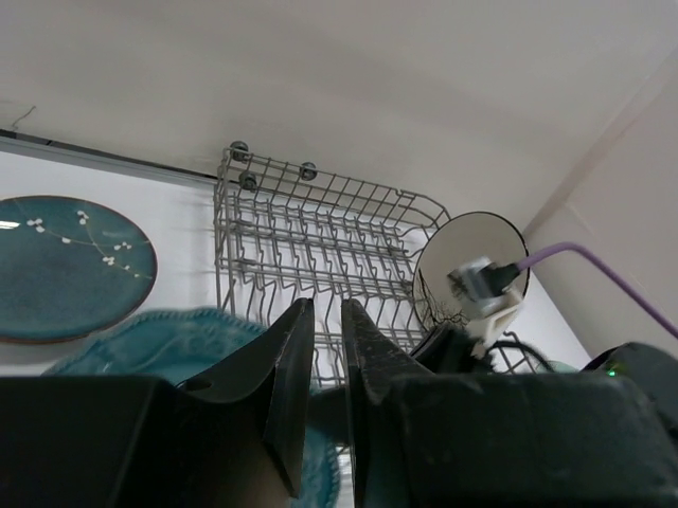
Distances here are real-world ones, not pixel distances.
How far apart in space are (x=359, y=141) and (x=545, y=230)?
1.855ft

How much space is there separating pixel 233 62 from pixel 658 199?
0.809 m

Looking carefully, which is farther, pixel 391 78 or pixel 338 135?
pixel 338 135

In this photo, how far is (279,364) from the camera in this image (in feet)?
0.281

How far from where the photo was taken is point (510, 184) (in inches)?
36.00

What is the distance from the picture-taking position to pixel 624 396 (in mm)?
33

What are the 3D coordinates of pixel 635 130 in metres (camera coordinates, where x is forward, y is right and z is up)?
(0.838, 0.599, 0.264)

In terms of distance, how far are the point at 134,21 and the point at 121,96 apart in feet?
0.354

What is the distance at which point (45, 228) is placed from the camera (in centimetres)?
49.3

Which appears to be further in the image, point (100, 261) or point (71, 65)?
point (71, 65)

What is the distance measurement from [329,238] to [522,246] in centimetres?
31.7

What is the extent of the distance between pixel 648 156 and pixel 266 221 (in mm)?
757

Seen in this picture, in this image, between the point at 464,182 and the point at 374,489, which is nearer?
the point at 374,489

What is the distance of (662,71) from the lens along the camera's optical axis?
0.790 m

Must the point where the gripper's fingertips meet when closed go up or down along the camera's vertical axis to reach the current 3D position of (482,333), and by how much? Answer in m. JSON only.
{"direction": "down", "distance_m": 0.033}

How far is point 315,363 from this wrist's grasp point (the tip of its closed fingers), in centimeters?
40.8

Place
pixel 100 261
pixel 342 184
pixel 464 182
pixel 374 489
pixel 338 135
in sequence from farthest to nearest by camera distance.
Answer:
1. pixel 464 182
2. pixel 342 184
3. pixel 338 135
4. pixel 100 261
5. pixel 374 489

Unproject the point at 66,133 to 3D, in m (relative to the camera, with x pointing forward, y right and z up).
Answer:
(0.602, -0.405, 0.185)

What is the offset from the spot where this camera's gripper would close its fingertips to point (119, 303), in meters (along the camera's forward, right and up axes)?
(0.314, -0.245, -0.033)

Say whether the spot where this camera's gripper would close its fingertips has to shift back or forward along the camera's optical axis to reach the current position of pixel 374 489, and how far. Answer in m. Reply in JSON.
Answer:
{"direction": "back", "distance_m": 0.087}

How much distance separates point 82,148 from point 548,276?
0.988 meters

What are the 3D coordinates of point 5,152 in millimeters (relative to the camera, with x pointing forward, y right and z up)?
(562, -461, 147)

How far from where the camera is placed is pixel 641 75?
79.0 cm

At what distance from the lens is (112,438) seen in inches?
1.22

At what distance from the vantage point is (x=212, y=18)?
54.0 centimetres

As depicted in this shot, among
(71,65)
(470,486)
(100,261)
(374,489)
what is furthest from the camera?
(71,65)

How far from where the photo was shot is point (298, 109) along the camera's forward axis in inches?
26.18
